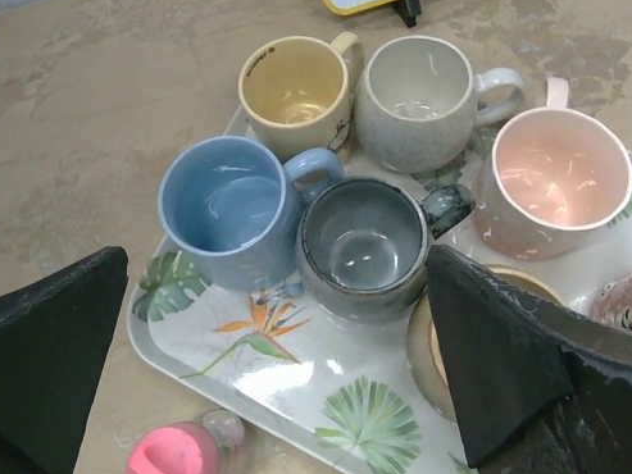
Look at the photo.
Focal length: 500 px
- Suppose a robot labels objects in order along a horizontal pass, and the pink-capped little bottle at (207, 446) gets an earlier label than the grey-blue cup at (365, 235). Did it start at the right or left?
- Left
- If the light blue cup at (232, 205) tows the grey-blue cup at (365, 235) behind it, which way is the pair heading in the image, right or left?
- Left
- Consider two claims. First: the pink-capped little bottle at (207, 446) is farther from the lens than the yellow cup at (298, 81). Second: the yellow cup at (298, 81) is farther from the lens than the pink-capped little bottle at (207, 446). Which one is wrong, the second claim or the first claim?
- The first claim
- Taking x to grow rightward, would the offset dx = x_object - x_centre for the pink-capped little bottle at (207, 446) be negative or positive?
- Negative
- For an observer way out past the light blue cup at (232, 205) and the pink-capped little bottle at (207, 446), facing the camera, which would be the background object, the pink-capped little bottle at (207, 446) or the light blue cup at (232, 205)?
- The pink-capped little bottle
